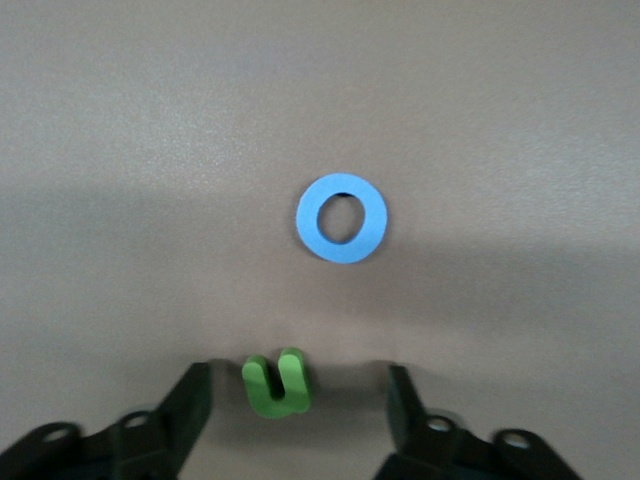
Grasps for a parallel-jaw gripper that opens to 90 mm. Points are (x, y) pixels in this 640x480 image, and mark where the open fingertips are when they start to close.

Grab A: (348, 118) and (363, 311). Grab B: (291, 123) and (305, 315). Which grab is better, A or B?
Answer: A

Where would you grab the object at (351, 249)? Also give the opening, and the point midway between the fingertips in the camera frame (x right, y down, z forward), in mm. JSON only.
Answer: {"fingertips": [[268, 220], [414, 215]], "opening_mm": 55, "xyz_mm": [7, -10, 147]}

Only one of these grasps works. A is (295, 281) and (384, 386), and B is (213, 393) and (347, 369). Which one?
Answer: B

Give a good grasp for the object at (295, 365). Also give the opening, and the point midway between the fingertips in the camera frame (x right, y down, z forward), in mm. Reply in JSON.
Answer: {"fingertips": [[224, 392], [335, 369]], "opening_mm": 46, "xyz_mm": [-17, 54, 154]}

